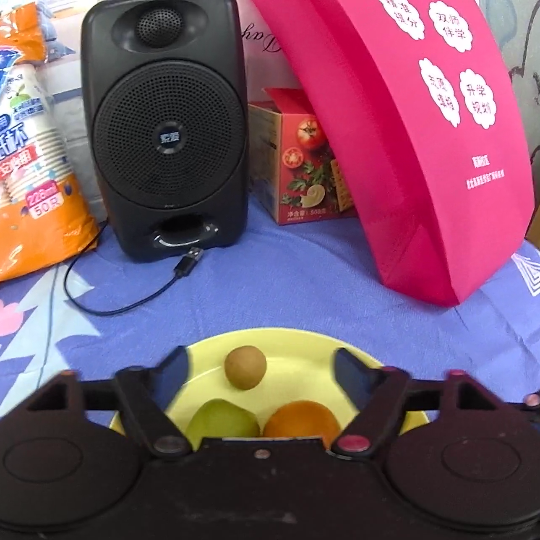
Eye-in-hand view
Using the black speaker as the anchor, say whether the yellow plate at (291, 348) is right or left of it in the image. right
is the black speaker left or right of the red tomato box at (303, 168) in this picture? left
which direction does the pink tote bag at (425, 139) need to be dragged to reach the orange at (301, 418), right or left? left
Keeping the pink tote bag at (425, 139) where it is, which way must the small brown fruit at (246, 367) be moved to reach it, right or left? right
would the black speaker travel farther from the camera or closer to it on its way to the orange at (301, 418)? closer
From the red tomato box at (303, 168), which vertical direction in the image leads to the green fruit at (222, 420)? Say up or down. down
